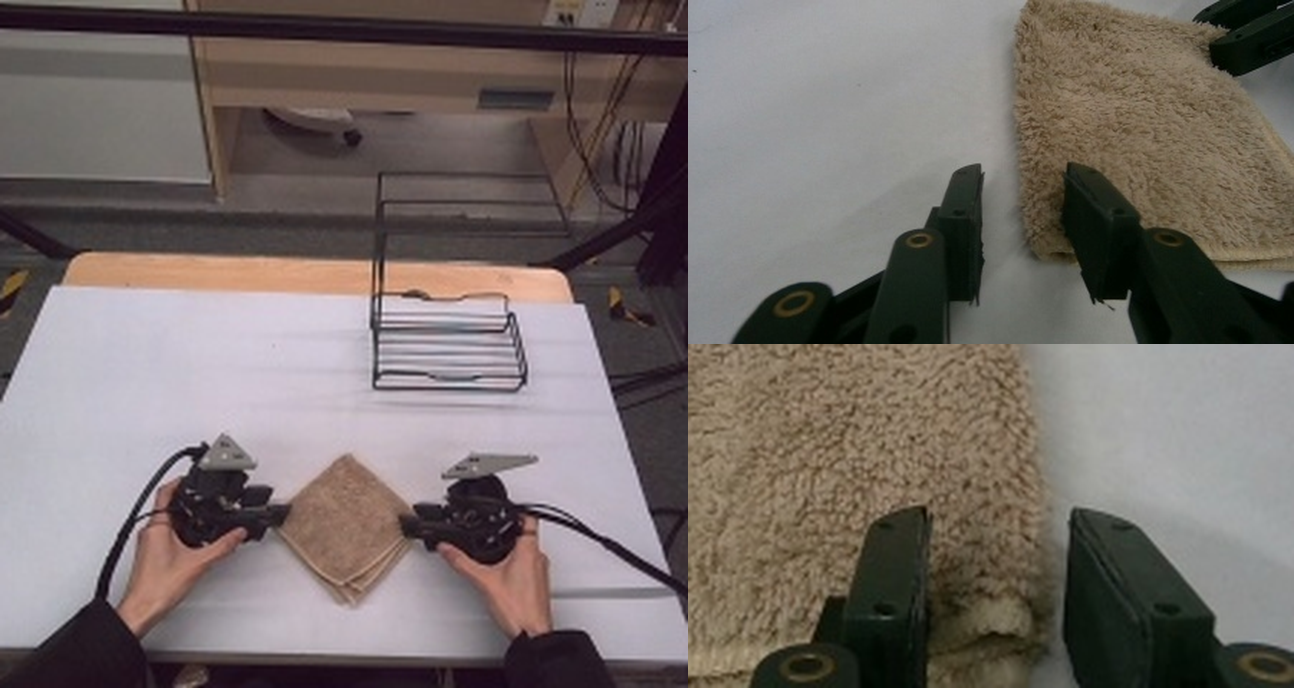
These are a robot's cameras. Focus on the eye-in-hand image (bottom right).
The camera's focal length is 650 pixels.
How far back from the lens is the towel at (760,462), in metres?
Around 0.13 m.
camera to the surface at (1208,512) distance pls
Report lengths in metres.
The depth is 0.13 m.
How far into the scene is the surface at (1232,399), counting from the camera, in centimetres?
It's roughly 13 cm from the lens.
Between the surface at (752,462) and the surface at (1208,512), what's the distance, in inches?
Just about 4 in.
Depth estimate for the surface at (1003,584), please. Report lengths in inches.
About 4 in.
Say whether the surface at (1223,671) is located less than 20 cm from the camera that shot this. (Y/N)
Y.
